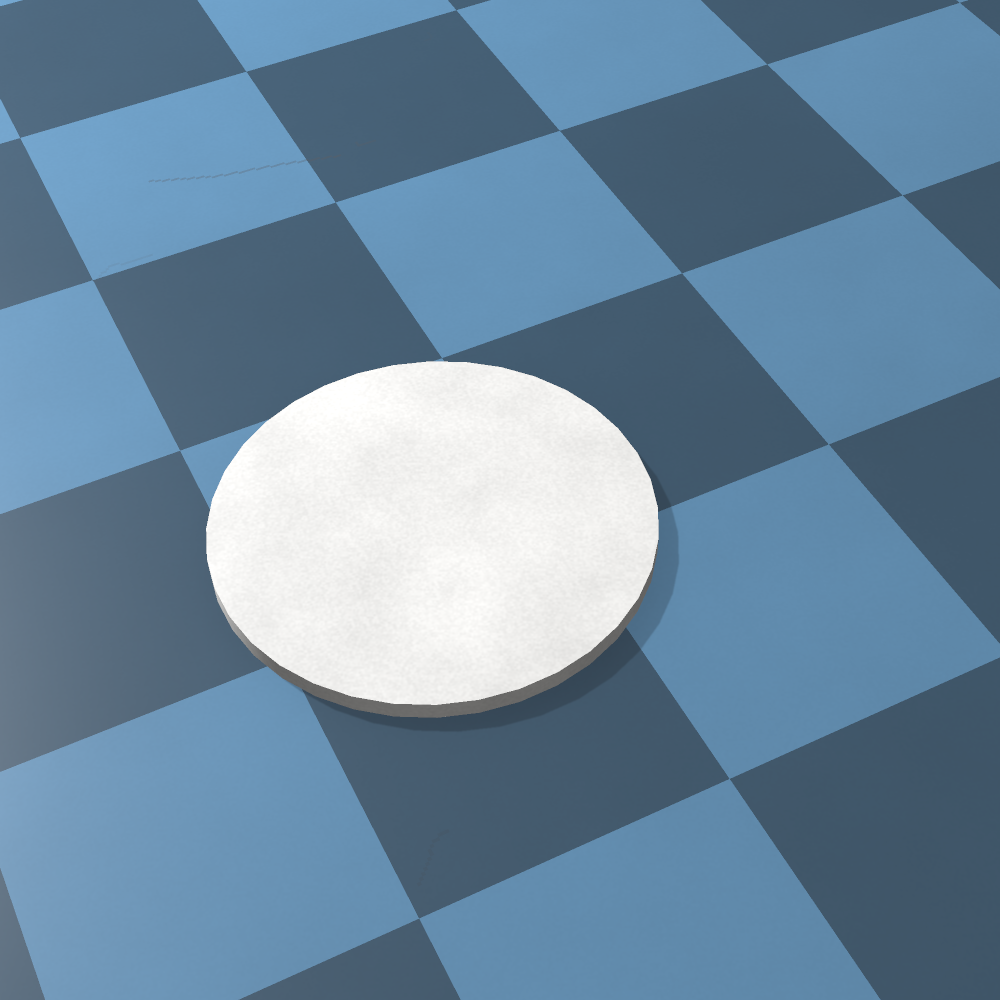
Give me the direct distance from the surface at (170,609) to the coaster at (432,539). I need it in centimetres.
About 5.1 centimeters.
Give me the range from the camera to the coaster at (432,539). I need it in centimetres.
About 33.6 centimeters.
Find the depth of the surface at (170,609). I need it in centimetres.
About 33.1 centimeters.
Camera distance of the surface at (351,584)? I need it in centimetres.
About 32.9 centimeters.
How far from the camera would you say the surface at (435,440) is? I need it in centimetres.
About 35.3 centimeters.
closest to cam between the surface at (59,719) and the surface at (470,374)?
The surface at (59,719).
